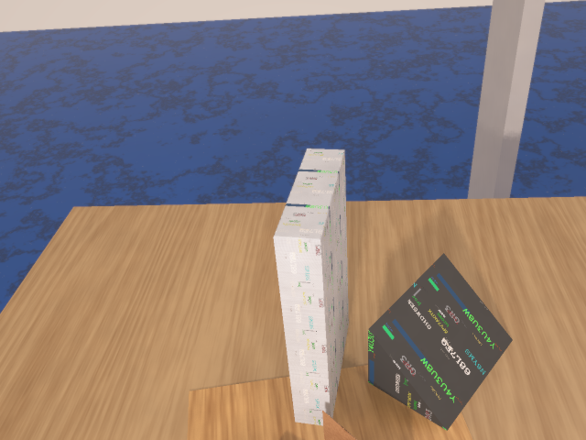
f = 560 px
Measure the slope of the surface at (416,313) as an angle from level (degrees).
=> approx. 41 deg
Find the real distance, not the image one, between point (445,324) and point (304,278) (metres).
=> approx. 0.230m
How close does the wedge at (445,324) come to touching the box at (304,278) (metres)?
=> approx. 0.031m
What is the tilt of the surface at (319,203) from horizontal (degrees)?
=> approx. 0 deg
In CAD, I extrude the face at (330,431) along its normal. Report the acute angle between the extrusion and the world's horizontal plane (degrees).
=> approx. 0 deg
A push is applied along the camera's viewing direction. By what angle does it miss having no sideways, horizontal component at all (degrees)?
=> approx. 54 deg
